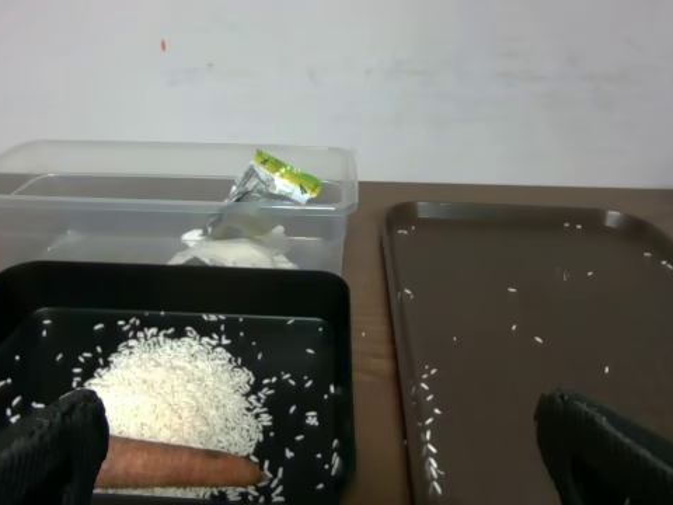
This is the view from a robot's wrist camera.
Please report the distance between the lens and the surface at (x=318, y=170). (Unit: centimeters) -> It's about 43 centimeters away.
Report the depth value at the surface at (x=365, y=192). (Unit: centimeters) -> About 58 centimeters from the camera.
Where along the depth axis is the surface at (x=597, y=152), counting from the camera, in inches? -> About 24 inches.
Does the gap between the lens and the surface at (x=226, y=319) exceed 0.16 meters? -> yes
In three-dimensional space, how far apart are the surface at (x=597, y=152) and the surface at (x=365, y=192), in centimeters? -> Approximately 32 centimeters.
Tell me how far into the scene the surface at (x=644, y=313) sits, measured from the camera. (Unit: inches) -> 15 inches or so.
